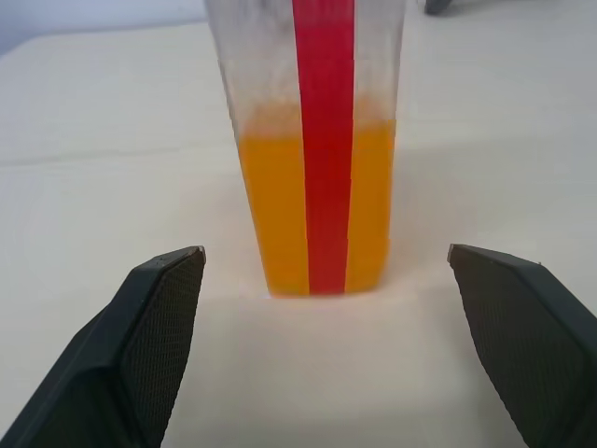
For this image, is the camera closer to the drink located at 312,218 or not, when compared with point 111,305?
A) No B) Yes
A)
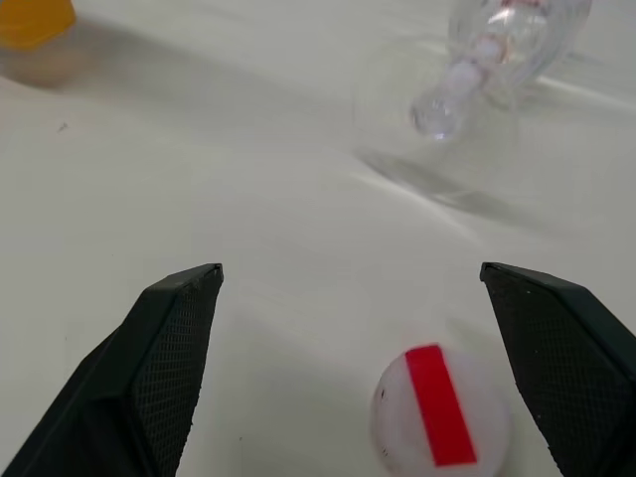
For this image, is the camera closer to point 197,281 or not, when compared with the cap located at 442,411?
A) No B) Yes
B)
